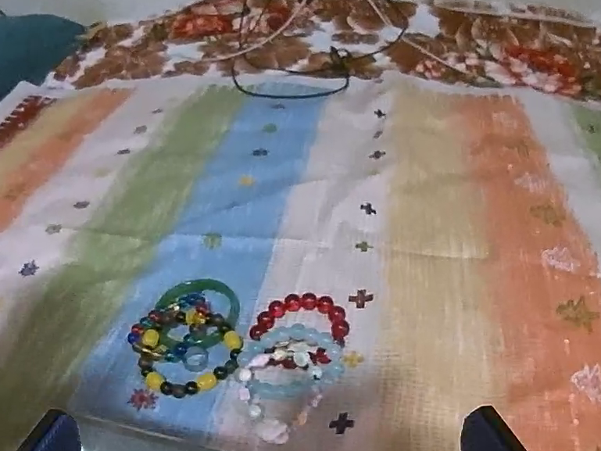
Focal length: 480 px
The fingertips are six inches off the bed.
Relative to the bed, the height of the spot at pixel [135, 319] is zero inches.
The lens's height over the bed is eleven inches.
